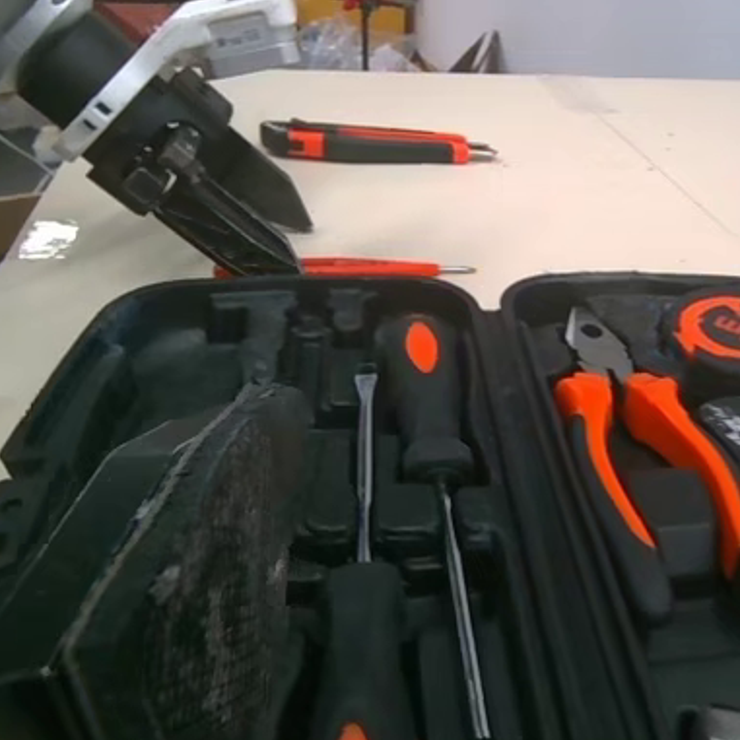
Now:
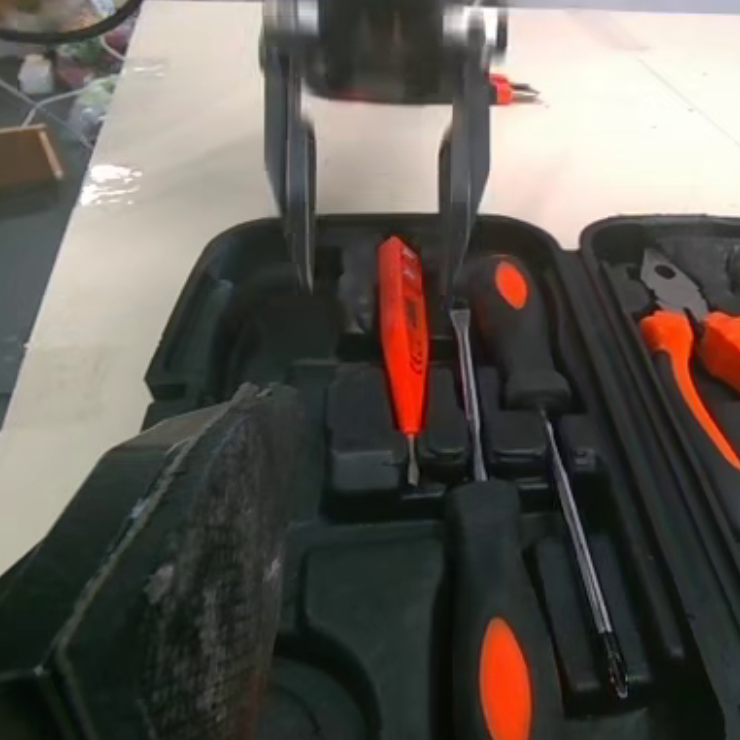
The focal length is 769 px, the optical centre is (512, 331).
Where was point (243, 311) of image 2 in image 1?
[140, 378]
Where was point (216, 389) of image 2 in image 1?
[84, 463]
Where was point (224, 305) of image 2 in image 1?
[112, 372]
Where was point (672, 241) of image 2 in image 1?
[602, 300]
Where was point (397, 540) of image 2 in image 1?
hidden
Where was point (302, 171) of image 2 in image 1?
moved
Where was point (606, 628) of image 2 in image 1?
[484, 732]
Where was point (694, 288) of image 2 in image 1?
[621, 347]
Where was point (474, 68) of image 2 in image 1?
moved
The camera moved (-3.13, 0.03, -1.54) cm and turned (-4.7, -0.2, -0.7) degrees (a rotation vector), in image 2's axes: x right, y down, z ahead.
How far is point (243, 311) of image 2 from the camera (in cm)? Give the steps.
Same point in image 1: (140, 378)
Lens distortion: small
With the camera's turn undone = (140, 378) rotated by (4.7, 0.2, 0.7) degrees = (144, 310)
Parallax in x = 144 - 243 = -99 px
Pixels from centre = 144 - 512 = -368 px
Depth = (focal length * move right - pixels from centre * move ahead) / parallax = (769 * (-3.13) - (-368) * (-1.54)) / (-99) = (-2406.97 - 566.72) / (-99) = -2973.69 / (-99) = 30.0 cm
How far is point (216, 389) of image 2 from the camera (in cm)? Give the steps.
Same point in image 1: (84, 463)
Lens distortion: small
With the camera's turn undone = (84, 463) rotated by (4.7, 0.2, 0.7) degrees = (91, 393)
Parallax in x = 91 - 216 = -125 px
Pixels from centre = 91 - 512 = -421 px
Depth = (focal length * move right - pixels from centre * move ahead) / parallax = (769 * (-3.13) - (-421) * (-1.54)) / (-125) = (-2406.97 - 648.34) / (-125) = -3055.31 / (-125) = 24.4 cm
